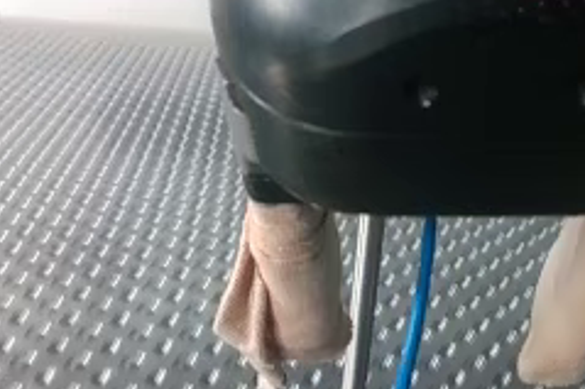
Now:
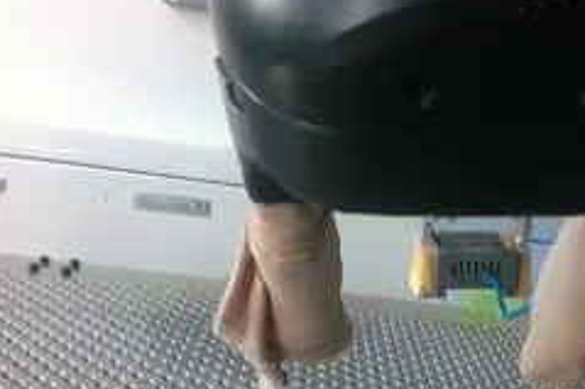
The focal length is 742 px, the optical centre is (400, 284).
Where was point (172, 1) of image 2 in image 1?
out of view
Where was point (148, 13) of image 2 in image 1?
out of view
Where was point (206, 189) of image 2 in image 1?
out of view
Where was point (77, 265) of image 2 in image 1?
out of view
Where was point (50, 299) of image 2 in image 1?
out of view
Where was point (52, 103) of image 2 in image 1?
out of view
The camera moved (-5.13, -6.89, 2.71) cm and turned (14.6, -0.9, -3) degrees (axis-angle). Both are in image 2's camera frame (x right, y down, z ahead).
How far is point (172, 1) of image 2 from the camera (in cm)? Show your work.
Same point in image 1: out of view, so can't triangulate
Depth by eye ≈ 130.1 cm
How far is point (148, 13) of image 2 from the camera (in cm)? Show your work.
Same point in image 1: out of view, so can't triangulate
Depth by eye ≈ 130.3 cm
